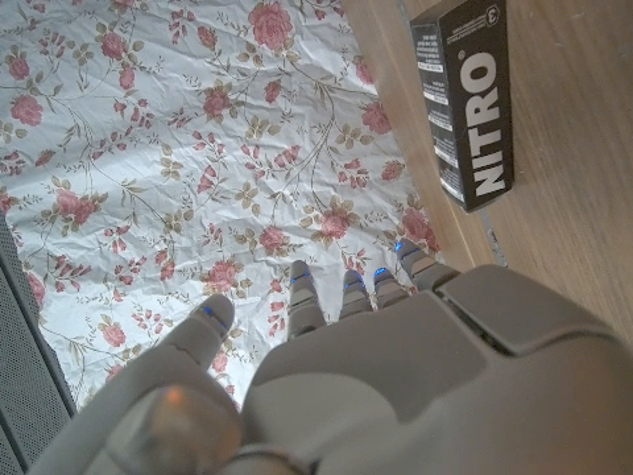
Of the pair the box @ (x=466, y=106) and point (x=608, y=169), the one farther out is the box @ (x=466, y=106).
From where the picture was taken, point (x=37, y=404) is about one hundred eighteen centimetres away.
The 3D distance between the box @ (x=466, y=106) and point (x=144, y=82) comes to sixty-seven centimetres.
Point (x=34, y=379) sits one hundred twenty-one centimetres from the camera.
